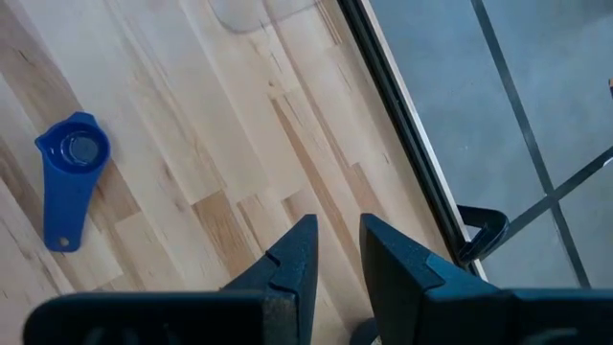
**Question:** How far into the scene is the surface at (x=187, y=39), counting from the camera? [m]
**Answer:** Maybe 0.342 m.

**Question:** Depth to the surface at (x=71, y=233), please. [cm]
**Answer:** About 29.6 cm from the camera.

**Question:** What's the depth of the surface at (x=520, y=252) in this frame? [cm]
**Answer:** About 169.9 cm from the camera.

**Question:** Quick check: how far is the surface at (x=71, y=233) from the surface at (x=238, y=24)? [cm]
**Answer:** They're about 28.2 cm apart.

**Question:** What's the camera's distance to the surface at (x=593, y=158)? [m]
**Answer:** Roughly 1.912 m from the viewpoint.

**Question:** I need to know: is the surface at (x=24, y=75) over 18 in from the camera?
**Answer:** no

